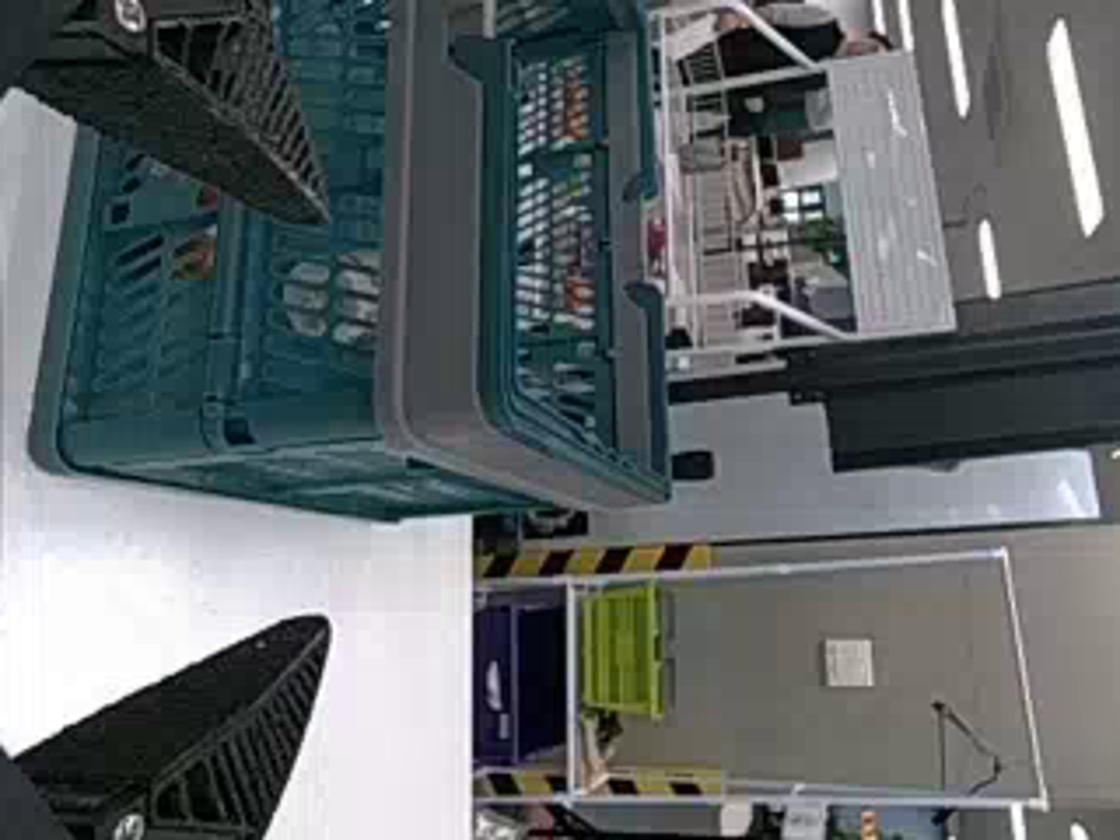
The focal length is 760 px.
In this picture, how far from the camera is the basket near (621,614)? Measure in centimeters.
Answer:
Estimated at 201.4 cm.
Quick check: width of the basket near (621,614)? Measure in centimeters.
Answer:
Close to 19.9 cm.
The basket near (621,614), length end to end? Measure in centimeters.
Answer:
That's around 31.0 cm.
